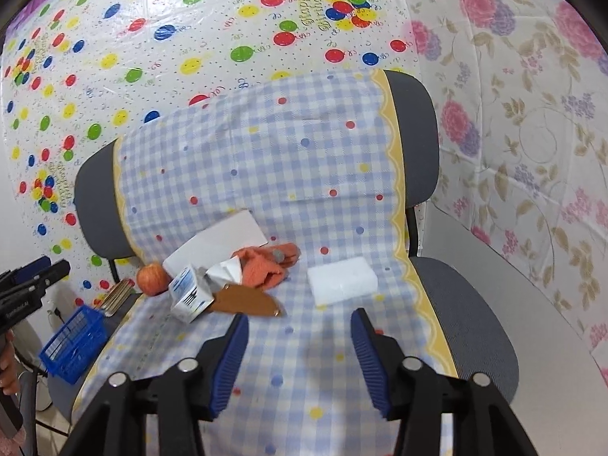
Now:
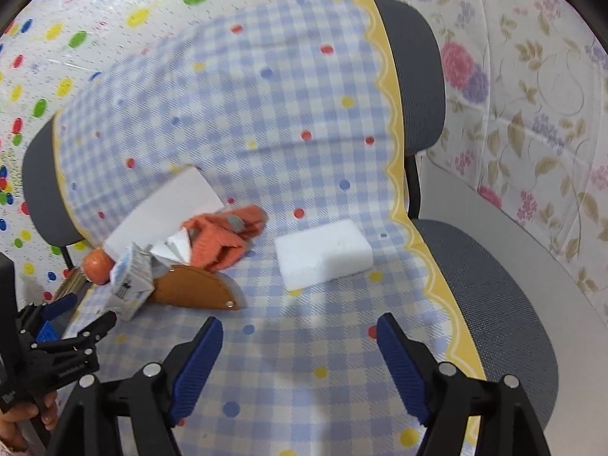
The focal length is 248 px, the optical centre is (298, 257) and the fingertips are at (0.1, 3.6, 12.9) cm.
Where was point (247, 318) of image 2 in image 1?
[287, 323]
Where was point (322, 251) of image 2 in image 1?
[341, 279]
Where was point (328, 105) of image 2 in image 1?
[350, 169]
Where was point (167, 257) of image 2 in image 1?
[221, 277]
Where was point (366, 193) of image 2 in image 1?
[376, 236]
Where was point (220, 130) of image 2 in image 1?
[269, 183]
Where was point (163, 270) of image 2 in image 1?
[218, 287]
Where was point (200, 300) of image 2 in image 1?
[251, 309]
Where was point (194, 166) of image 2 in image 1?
[247, 210]
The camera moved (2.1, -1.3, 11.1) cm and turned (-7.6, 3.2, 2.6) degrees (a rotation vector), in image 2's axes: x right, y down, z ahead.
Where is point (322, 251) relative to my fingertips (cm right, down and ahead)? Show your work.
In image 1: (341, 279)
Lens distortion: small
Without the rotation = (341, 279) rotated by (7.6, -3.2, -2.6) degrees = (327, 244)
Disparity in y = 244 - 251 = -7 px, too small to triangulate
Depth by eye: about 26.7 cm
Right of the camera = (x - centre x) * depth / focal length = (322 - 298) * 26.7 / 248 = 2.6 cm
Down from the camera = (y - centre y) * depth / focal length = (251 - 257) * 26.7 / 248 = -0.6 cm
From the fingertips = (right, down, depth) - fingertips = (2.6, -0.6, 26.7) - (0.1, 3.6, 12.9) = (2.5, -4.2, 13.8) cm
Between the fingers? no
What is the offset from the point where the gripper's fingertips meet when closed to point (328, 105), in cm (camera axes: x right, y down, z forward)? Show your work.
In image 1: (350, 169)
Lens distortion: too large to triangulate
Depth by eye: about 26.7 cm
Right of the camera: about 3.8 cm
Down from the camera: about -19.1 cm
From the fingertips = (right, down, depth) - fingertips = (3.8, -19.1, 26.7) - (0.1, 3.6, 12.9) = (3.7, -22.7, 13.8) cm
Between the fingers? no
